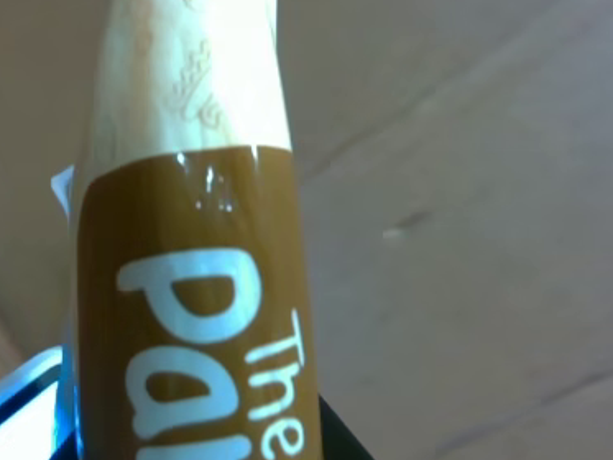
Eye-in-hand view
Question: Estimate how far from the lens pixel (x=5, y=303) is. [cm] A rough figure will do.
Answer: approximately 30 centimetres

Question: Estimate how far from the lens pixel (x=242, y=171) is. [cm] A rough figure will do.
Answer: approximately 6 centimetres

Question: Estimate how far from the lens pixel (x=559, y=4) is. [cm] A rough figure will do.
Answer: approximately 23 centimetres

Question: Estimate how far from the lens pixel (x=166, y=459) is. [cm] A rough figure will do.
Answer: approximately 6 centimetres

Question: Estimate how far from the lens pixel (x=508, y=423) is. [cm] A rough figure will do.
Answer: approximately 26 centimetres

